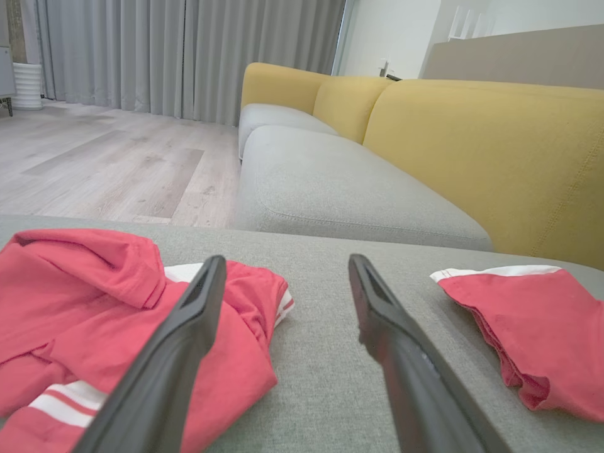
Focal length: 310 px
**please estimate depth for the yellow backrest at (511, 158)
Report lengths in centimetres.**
77 cm, roughly.

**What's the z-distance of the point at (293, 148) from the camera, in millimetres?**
About 1004 mm from the camera.

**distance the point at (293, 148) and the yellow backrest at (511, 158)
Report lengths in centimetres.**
Around 59 cm.

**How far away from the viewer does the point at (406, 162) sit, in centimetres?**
About 122 cm from the camera.

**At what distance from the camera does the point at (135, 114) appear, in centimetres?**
About 304 cm from the camera.

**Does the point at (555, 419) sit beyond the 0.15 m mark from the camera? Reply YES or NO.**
YES

